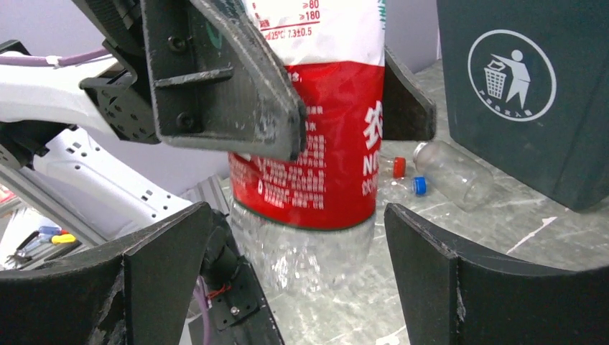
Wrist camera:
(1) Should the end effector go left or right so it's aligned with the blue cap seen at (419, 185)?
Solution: Right
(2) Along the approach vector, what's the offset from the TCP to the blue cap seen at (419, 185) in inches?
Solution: Around 9.9 inches
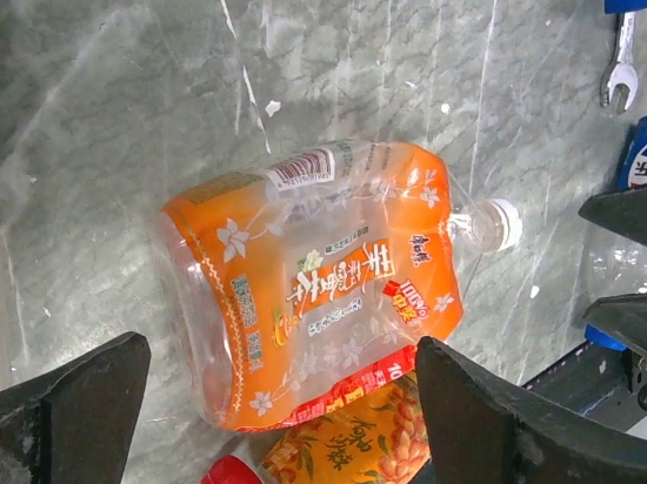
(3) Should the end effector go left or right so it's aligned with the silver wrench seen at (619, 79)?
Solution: Right
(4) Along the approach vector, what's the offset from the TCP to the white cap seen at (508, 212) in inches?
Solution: Around 6.5 inches
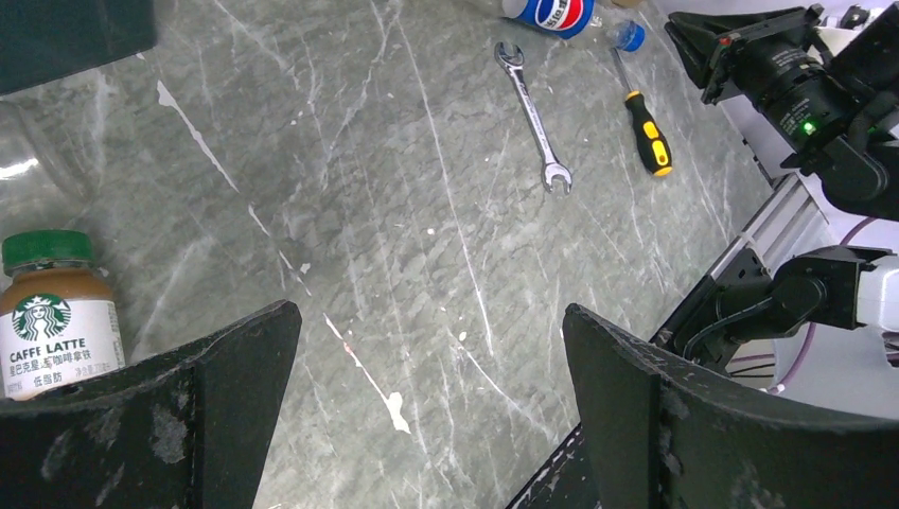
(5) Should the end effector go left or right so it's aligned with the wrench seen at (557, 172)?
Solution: Right
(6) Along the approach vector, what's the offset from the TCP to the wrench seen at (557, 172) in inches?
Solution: Around 11.3 inches
